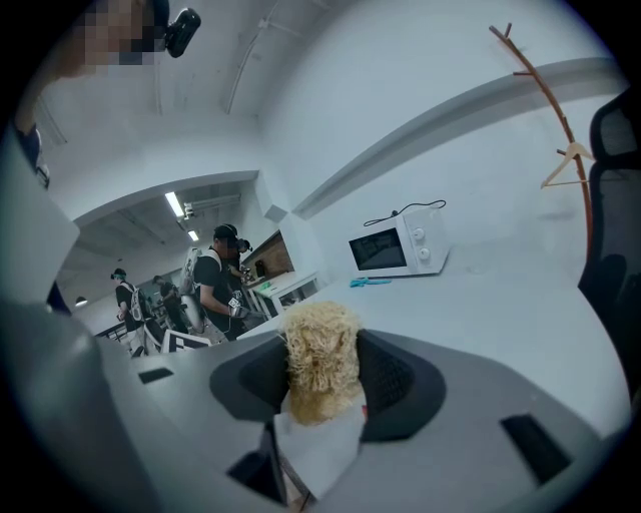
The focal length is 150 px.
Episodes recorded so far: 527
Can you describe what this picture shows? A gripper with black fingers holds a pale, curly, fibrous item with something white below it, near a white table with a microwave on it, while people stand in the background.
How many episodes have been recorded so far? 527 episodes
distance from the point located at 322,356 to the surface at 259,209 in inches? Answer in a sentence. The actual distance between the point located at 322,356 and the surface at 259,209 is close to 109.7 inches.
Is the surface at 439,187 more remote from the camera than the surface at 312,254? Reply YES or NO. NO
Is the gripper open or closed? It is closed around an object.
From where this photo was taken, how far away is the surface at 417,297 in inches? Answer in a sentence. The distance between the lens and the surface at 417,297 is 16.4 inches.
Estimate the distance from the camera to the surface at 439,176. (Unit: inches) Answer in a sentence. Relative to the camera, the surface at 439,176 sits at a depth of 27.2 inches.
